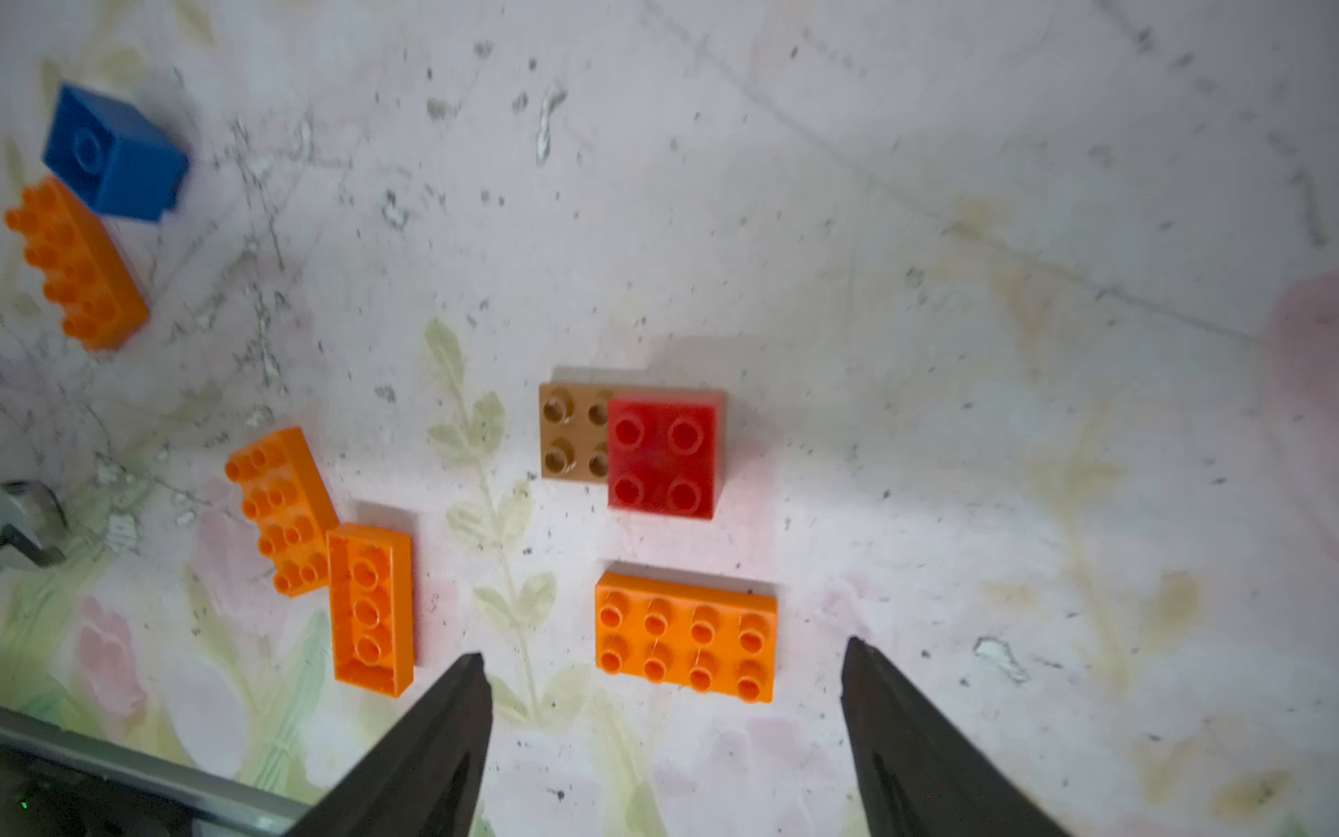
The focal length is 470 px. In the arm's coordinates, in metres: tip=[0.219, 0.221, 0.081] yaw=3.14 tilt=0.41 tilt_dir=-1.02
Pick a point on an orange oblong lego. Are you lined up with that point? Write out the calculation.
Orange oblong lego: pixel (681, 635)
Spot straight below the gripper: (712, 540)
Gap right in the picture: about -0.010 m
Gap up in the picture: about -0.029 m
Picture right, in the arm's axes = (cos(yaw), sin(yaw)) = (cos(3.14), sin(3.14)) = (-1.000, 0.002)
Picture up, in the arm's axes = (-sin(yaw), cos(yaw)) = (-0.002, -1.000)
Move = gap right * picture right + gap up * picture up = -0.010 * (-1.000, 0.002) + (-0.029) * (-0.002, -1.000) = (0.010, 0.029) m
Goal = tip + move = (0.219, 0.221) + (0.010, 0.029) = (0.229, 0.250) m
Distance to move = sqrt(0.010^2 + 0.029^2) = 0.031 m
Lined up (within 0.02 m)? 0.031 >= 0.02, so no
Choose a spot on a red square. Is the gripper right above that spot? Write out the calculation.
Red square: pixel (667, 425)
Spot straight below the gripper: (712, 540)
Gap right in the picture: about -0.010 m
Gap up in the picture: about 0.042 m
Picture right, in the arm's axes = (cos(yaw), sin(yaw)) = (cos(3.14), sin(3.14)) = (-1.000, 0.002)
Picture up, in the arm's axes = (-sin(yaw), cos(yaw)) = (-0.002, -1.000)
Move = gap right * picture right + gap up * picture up = -0.010 * (-1.000, 0.002) + 0.042 * (-0.002, -1.000) = (0.010, -0.042) m
Goal = tip + move = (0.219, 0.221) + (0.010, -0.042) = (0.229, 0.179) m
Distance to move = sqrt(0.010^2 + (-0.042)^2) = 0.043 m
Lined up (within 0.02 m)? 0.043 >= 0.02, so no
